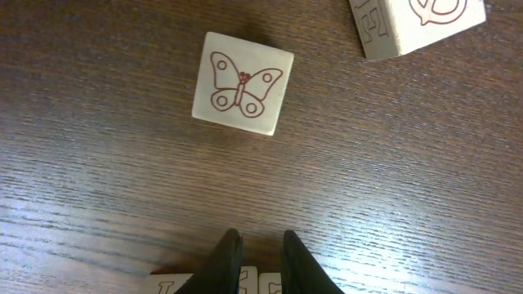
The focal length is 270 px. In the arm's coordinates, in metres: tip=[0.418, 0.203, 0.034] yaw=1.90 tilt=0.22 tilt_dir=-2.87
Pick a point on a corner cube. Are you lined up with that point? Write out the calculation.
Corner cube: at (420, 24)
Going straight down, the gripper lands at: (258, 197)
Error right in the picture ≈ 0.053 m
Error up in the picture ≈ 0.076 m
Picture right, in the arm's axes = (cos(yaw), sin(yaw)) = (cos(1.90), sin(1.90)) = (-0.323, 0.946)
Picture up, in the arm's axes = (-sin(yaw), cos(yaw)) = (-0.946, -0.323)
Move = error right × picture right + error up × picture up = 0.053 × (-0.323, 0.946) + 0.076 × (-0.946, -0.323) = (-0.089, 0.026) m
Goal = tip + move = (0.418, 0.203) + (-0.089, 0.026) = (0.329, 0.229) m
Distance to move = √((-0.089)² + 0.026²) = 0.093 m
Lined up (within 0.02 m)? 0.093 ≥ 0.02, so no
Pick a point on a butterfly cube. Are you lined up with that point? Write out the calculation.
Butterfly cube: at (243, 83)
Going straight down, the gripper lands at: (258, 197)
Error right in the picture ≈ -0.005 m
Error up in the picture ≈ 0.056 m
Picture right, in the arm's axes = (cos(yaw), sin(yaw)) = (cos(1.90), sin(1.90)) = (-0.323, 0.946)
Picture up, in the arm's axes = (-sin(yaw), cos(yaw)) = (-0.946, -0.323)
Move = error right × picture right + error up × picture up = -0.005 × (-0.323, 0.946) + 0.056 × (-0.946, -0.323) = (-0.051, -0.023) m
Goal = tip + move = (0.418, 0.203) + (-0.051, -0.023) = (0.367, 0.180) m
Distance to move = √((-0.051)² + (-0.023)²) = 0.056 m
Lined up (within 0.02 m)? 0.056 ≥ 0.02, so no
